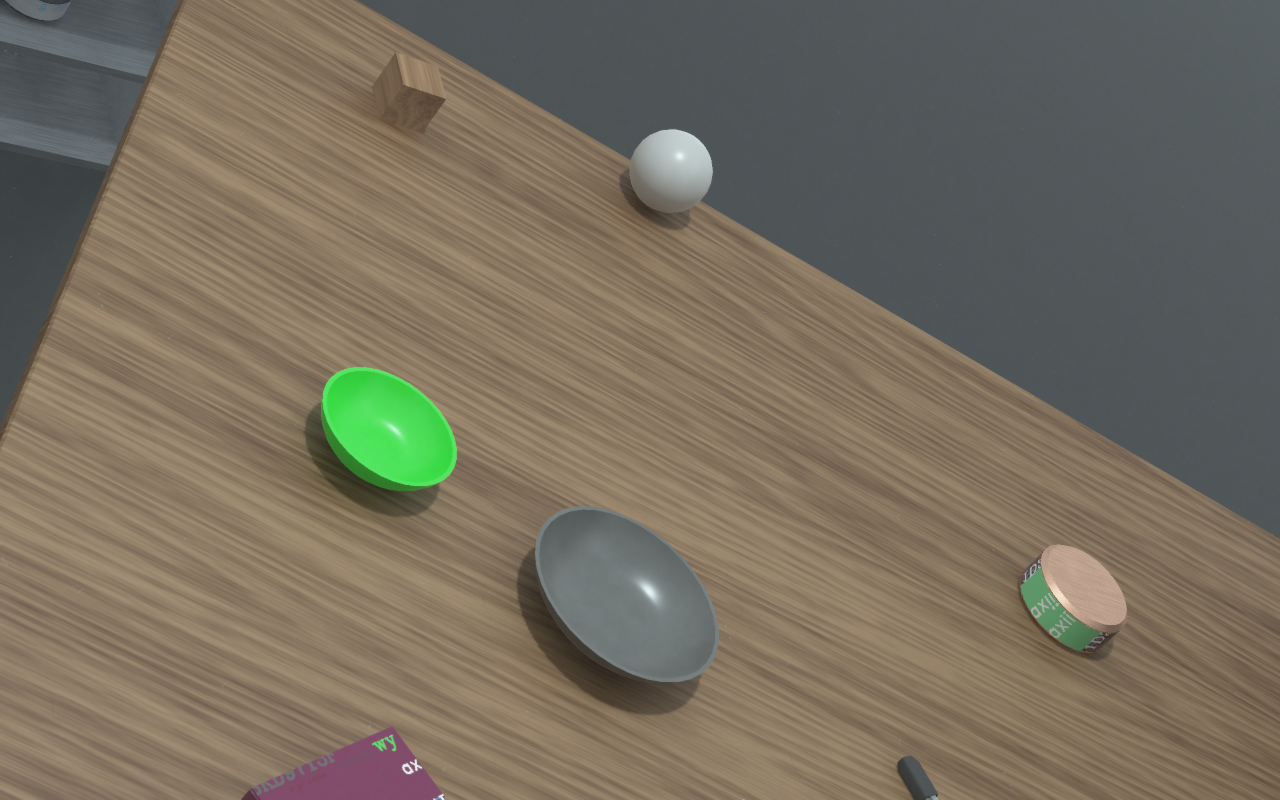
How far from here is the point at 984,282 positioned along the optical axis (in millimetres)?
4143

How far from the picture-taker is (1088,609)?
203.2cm

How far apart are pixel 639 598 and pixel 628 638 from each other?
0.139 feet

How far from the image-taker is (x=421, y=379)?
1812mm

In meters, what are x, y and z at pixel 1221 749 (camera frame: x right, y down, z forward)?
(0.457, 0.275, 2.075)

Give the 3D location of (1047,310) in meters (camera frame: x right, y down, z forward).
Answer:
(0.648, -0.142, 4.201)

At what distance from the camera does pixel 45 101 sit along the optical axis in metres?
3.10

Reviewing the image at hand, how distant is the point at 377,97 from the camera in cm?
200.5

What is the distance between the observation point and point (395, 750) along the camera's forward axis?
5.018 feet

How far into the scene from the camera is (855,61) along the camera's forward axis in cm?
440.3

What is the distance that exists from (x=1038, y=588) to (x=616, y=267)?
40.9cm

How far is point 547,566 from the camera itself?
173.6 centimetres

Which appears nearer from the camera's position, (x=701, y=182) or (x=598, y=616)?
(x=598, y=616)

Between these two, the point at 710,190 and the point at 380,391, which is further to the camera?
the point at 710,190

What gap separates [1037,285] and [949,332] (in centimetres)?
32.5

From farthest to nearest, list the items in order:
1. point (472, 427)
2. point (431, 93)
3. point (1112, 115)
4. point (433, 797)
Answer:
point (1112, 115) > point (431, 93) > point (472, 427) > point (433, 797)

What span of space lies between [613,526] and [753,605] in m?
0.13
